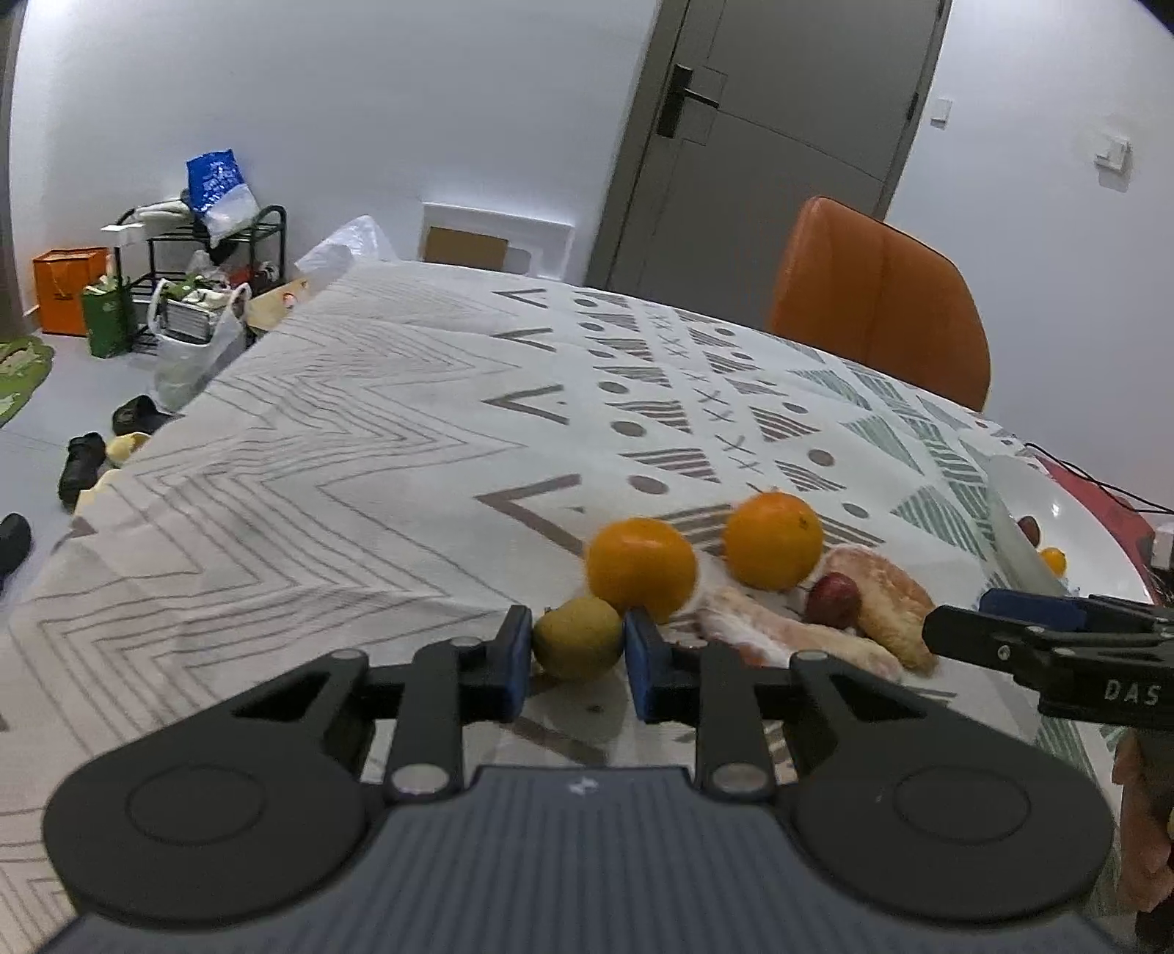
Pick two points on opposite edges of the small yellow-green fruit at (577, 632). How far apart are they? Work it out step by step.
True size ≈ 2.3 cm
Opposite edges: (577, 596), (577, 683)
Apparent size = 683 − 596 = 87 px
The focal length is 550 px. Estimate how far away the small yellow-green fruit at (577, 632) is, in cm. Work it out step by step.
Depth = focal length × true size / apparent size = 550 × 2.3 / 87 = 14.5 cm
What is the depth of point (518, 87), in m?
1.218
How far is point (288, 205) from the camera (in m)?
1.368
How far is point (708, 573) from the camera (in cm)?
21.4
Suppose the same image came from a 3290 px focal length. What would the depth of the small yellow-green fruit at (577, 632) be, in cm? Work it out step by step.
Depth = focal length × true size / apparent size = 3290 × 2.3 / 87 = 87.0 cm
